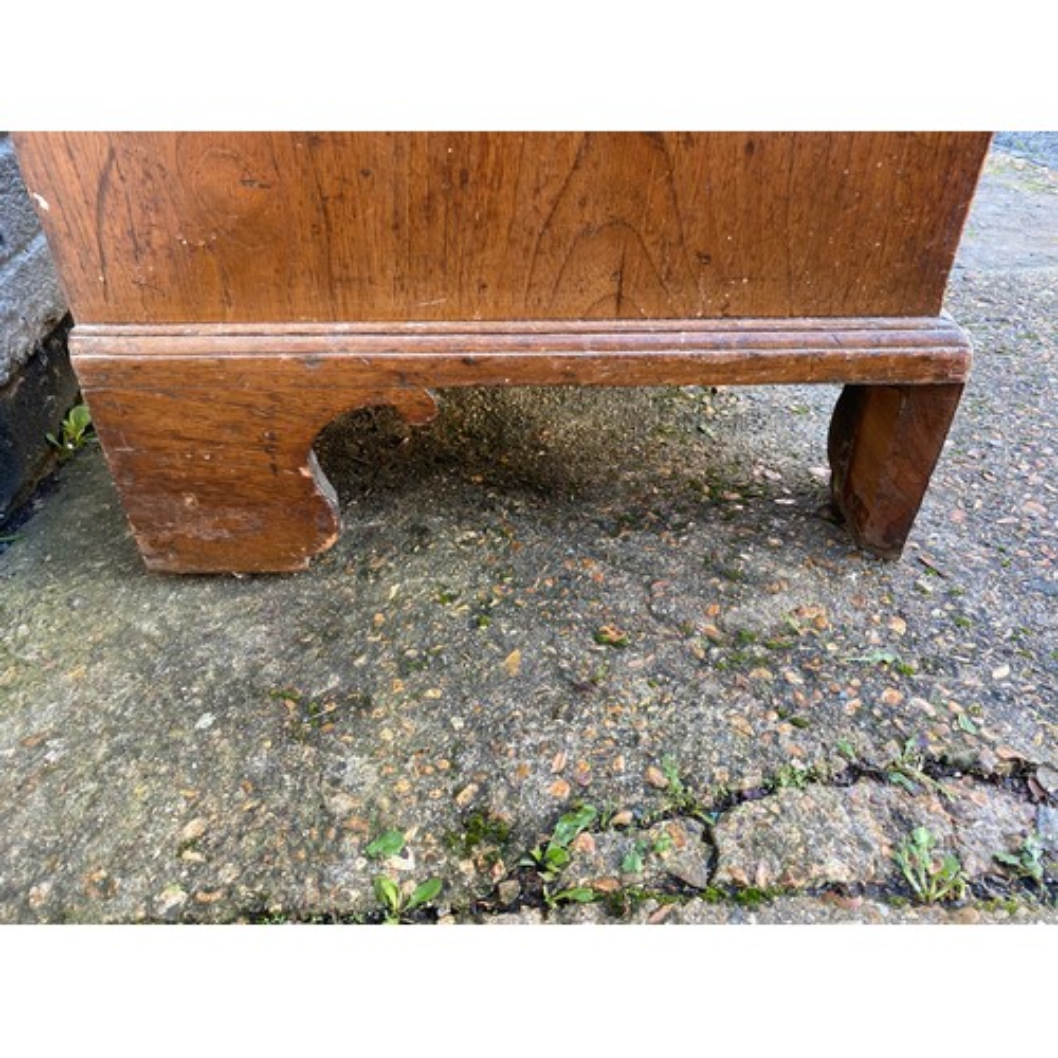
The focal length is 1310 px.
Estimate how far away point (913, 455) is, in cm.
78.1
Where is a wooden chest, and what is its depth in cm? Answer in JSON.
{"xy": [489, 295], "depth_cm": 72.1}
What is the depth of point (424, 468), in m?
0.928
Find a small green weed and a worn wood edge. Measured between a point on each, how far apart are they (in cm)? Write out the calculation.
Small green weed: pixel (559, 843), depth ≈ 65.6 cm
Worn wood edge: pixel (578, 350), depth ≈ 72.9 cm
Difference across the image ≈ 25.8 cm
Depth difference = 72.9 - 65.6 = 7.3 cm
Distance = √(difference across the image² + depth difference²) = √(25.8² + 7.3²) = 26.8 cm
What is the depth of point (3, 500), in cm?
87.4
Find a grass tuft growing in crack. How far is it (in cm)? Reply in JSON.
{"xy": [929, 868], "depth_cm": 64.6}
